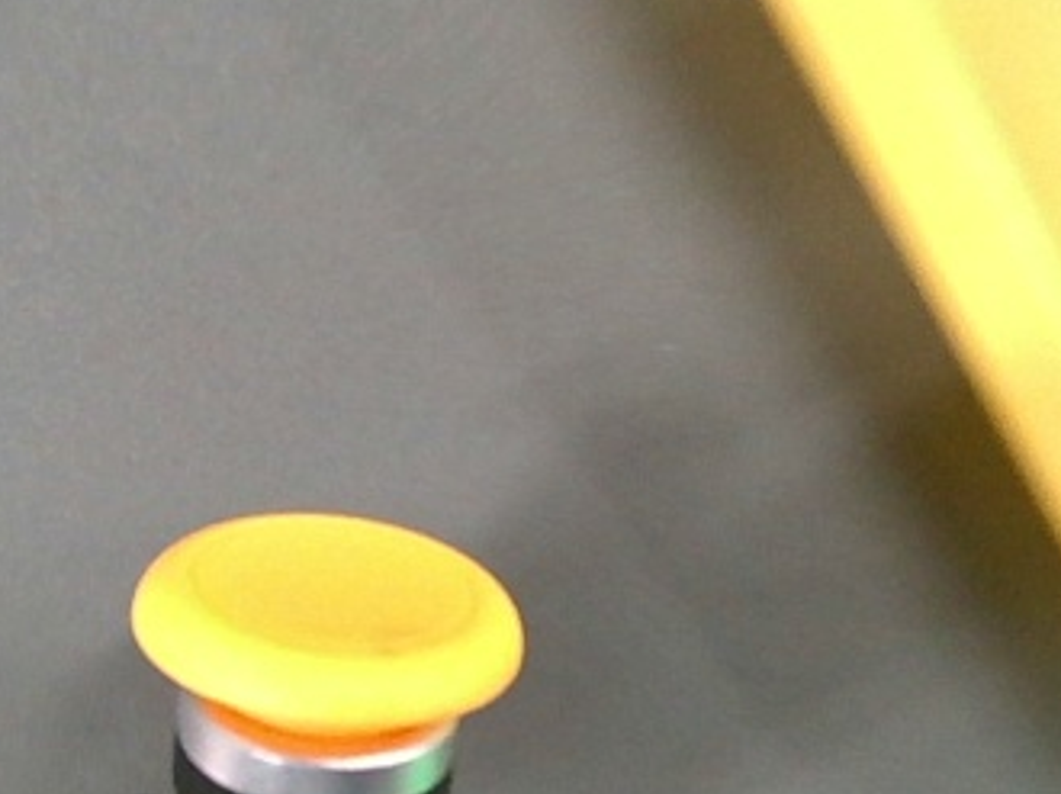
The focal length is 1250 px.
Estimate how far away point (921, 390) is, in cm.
20.7
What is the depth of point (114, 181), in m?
0.193
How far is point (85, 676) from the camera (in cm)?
21.6
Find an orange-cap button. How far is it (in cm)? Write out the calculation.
Pixel: (335, 628)
Opposite edges: (136, 589), (517, 665)
Size in the image = √((517 - 136)² + (665 - 589)²) = 389 px
Real size ≈ 3.9 cm
Depth = focal length · real size / size in the image = 1250 · 3.9 / 389 = 12.5 cm
